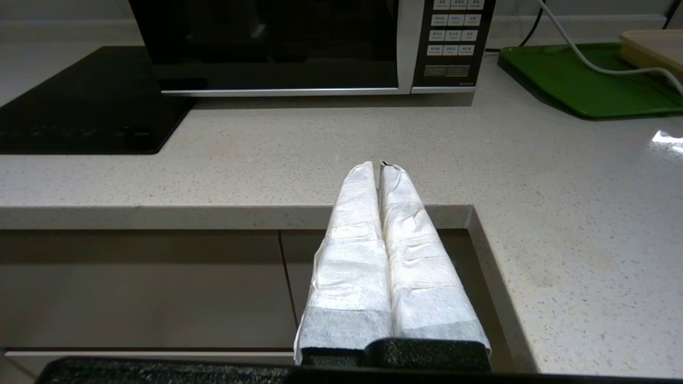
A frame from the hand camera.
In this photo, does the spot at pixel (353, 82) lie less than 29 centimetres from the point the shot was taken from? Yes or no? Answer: no
